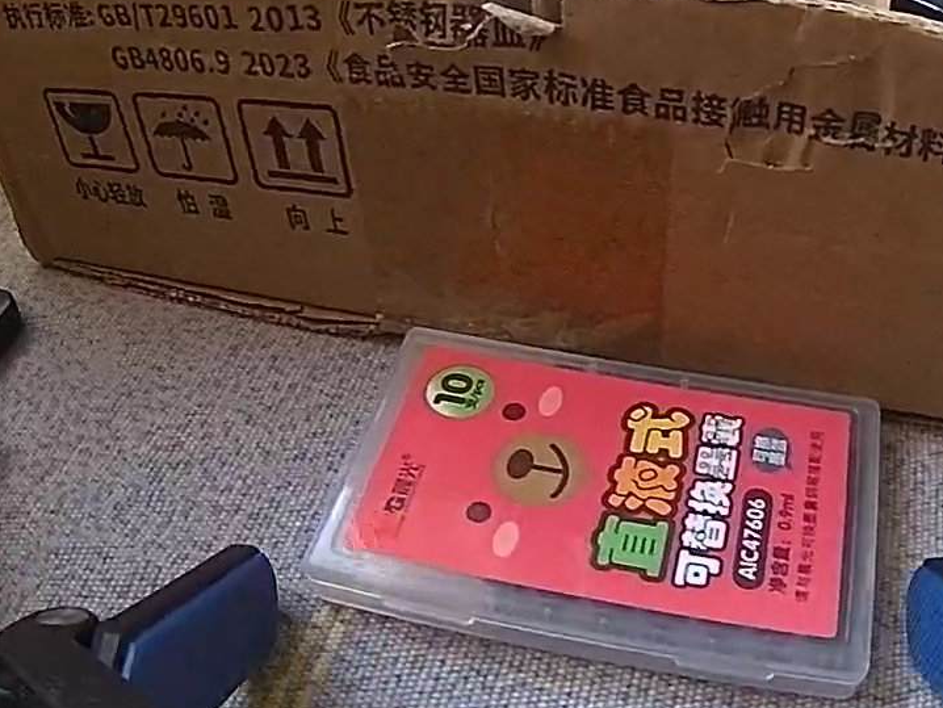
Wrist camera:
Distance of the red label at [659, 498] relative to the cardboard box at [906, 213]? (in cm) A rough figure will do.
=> 6 centimetres
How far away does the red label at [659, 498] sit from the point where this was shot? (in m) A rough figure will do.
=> 0.16 metres
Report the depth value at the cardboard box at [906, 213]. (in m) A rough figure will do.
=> 0.15 metres
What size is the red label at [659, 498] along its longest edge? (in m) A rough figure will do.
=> 0.08 metres
